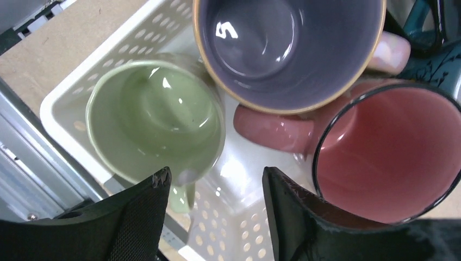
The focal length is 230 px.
How far does the TCP still need to travel forward to reach the level of the mug at (156, 116)?

Around 84 mm forward.

sideways move needed to align with the mug at (156, 116)?

Best guess: 68 mm left.

tool tip to the tray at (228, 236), distance please

I'd put it at 124 mm.

